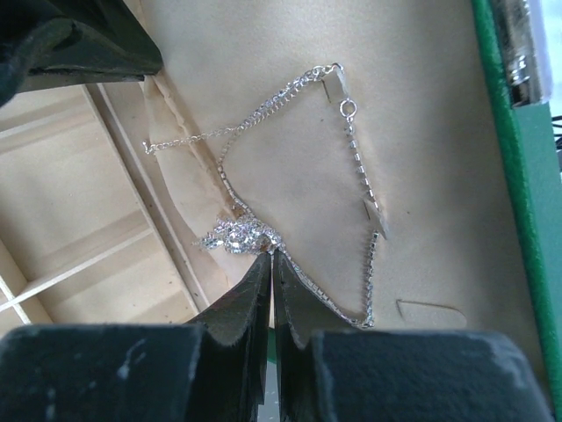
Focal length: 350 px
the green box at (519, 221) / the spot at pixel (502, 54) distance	1.4 inches
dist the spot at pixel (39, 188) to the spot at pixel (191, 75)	5.4 inches
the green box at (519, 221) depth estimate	2.9 inches
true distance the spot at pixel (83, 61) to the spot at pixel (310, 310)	4.0 inches
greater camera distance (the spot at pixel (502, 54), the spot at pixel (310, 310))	the spot at pixel (310, 310)
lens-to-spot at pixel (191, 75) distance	5.5 inches
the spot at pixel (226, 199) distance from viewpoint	6.2 inches
